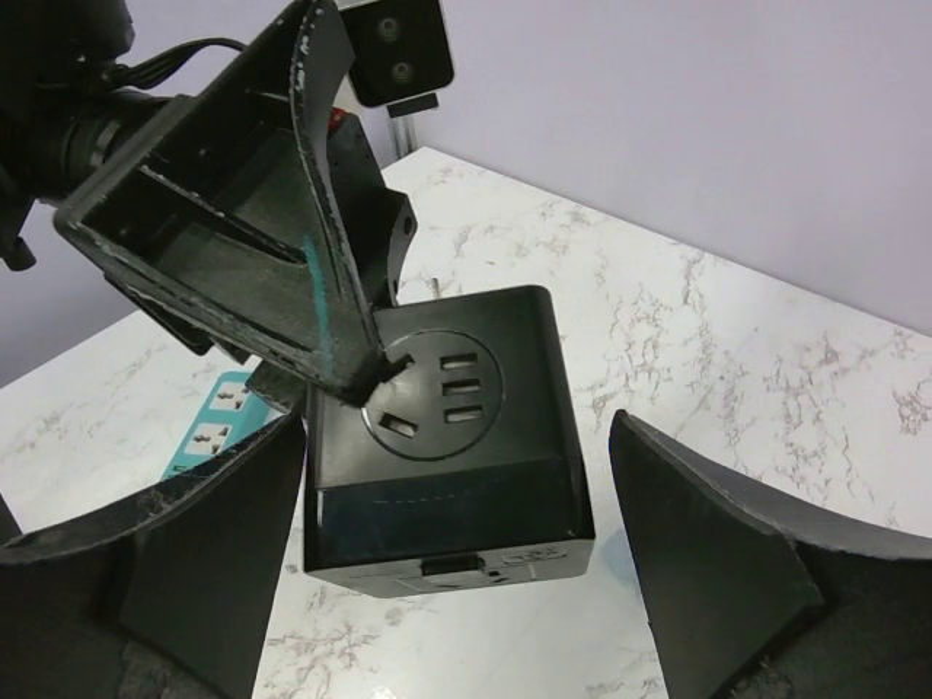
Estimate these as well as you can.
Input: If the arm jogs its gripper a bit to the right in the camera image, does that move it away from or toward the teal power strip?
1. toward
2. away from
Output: 2. away from
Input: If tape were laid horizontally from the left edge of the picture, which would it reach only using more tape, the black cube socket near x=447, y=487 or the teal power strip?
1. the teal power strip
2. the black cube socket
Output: 2. the black cube socket
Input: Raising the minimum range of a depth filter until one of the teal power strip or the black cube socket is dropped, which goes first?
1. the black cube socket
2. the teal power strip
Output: 1. the black cube socket
